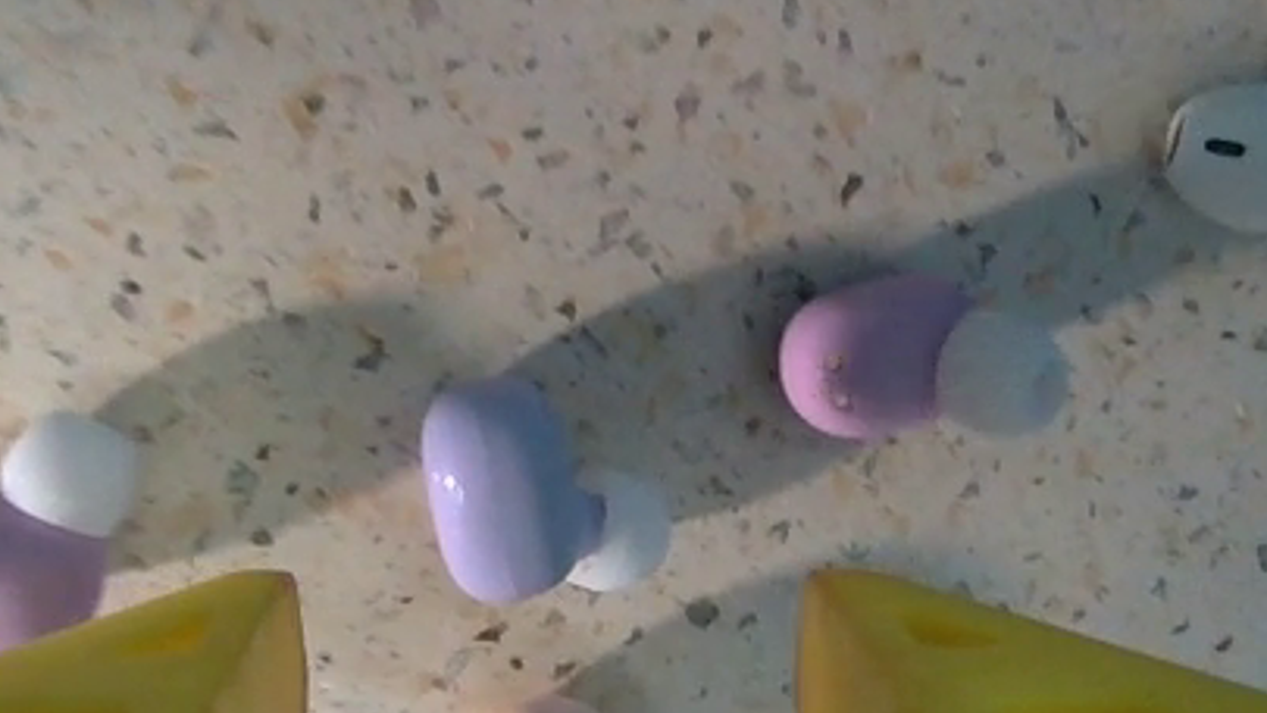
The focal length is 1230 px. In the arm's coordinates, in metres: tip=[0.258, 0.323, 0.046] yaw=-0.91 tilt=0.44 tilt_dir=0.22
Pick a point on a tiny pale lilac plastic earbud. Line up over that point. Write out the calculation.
Tiny pale lilac plastic earbud: pixel (524, 526)
Going straight down, the gripper lands at: (508, 545)
Gap right in the image ≈ 0.002 m
Gap up in the image ≈ 0.002 m
Image right, in the arm's axes = (cos(yaw), sin(yaw)) = (cos(-0.91), sin(-0.91)) = (0.614, -0.790)
Image up, in the arm's axes = (-sin(yaw), cos(yaw)) = (0.790, 0.614)
Move = gap right · image right + gap up · image up = 0.002 · (0.614, -0.790) + 0.002 · (0.790, 0.614) = (0.003, 0.000) m
Goal = tip + move = (0.258, 0.323) + (0.003, 0.000) = (0.261, 0.323) m
Length of the move = √(0.003² + 0.000²) = 0.003 m
Lined up before moving (within 0.02 m)? 0.003 < 0.02, so yes
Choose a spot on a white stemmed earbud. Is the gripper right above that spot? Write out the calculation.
White stemmed earbud: pixel (1256, 151)
Going straight down, the gripper lands at: (508, 545)
Gap right in the image ≈ 0.080 m
Gap up in the image ≈ 0.035 m
Image right, in the arm's axes = (cos(yaw), sin(yaw)) = (cos(-0.91), sin(-0.91)) = (0.614, -0.790)
Image up, in the arm's axes = (-sin(yaw), cos(yaw)) = (0.790, 0.614)
Move = gap right · image right + gap up · image up = 0.080 · (0.614, -0.790) + 0.035 · (0.790, 0.614) = (0.077, -0.042) m
Goal = tip + move = (0.258, 0.323) + (0.077, -0.042) = (0.335, 0.281) m
Length of the move = √(0.077² + (-0.042)²) = 0.088 m
Lined up (within 0.02 m)? 0.088 ≥ 0.02, so no
